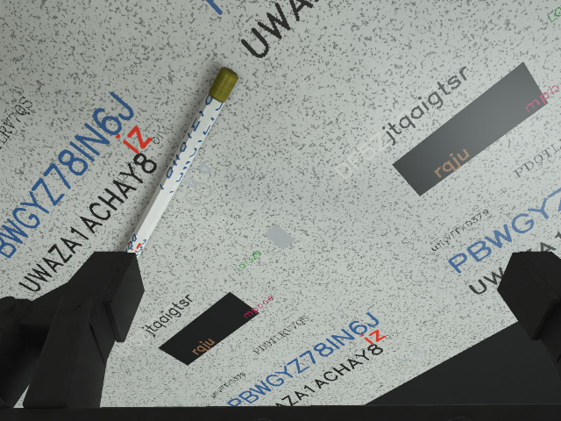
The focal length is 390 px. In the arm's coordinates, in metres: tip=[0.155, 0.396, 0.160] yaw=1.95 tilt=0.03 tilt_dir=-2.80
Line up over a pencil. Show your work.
Pencil: pixel (183, 158)
Where the gripper would land: (303, 156)
Offset right in the picture ≈ -0.057 m
Offset up in the picture ≈ 0.002 m
Picture right, in the arm's axes = (cos(yaw), sin(yaw)) = (cos(1.95), sin(1.95)) = (-0.370, 0.929)
Picture up, in the arm's axes = (-sin(yaw), cos(yaw)) = (-0.929, -0.370)
Move = offset right × picture right + offset up × picture up = -0.057 × (-0.370, 0.929) + 0.002 × (-0.929, -0.370) = (0.019, -0.054) m
New position = tip + move = (0.155, 0.396) + (0.019, -0.054) = (0.174, 0.342) m
Length of the move = √(0.019² + (-0.054)²) = 0.057 m
Lined up before the move (within 0.02 m)? 0.057 ≥ 0.02, so no
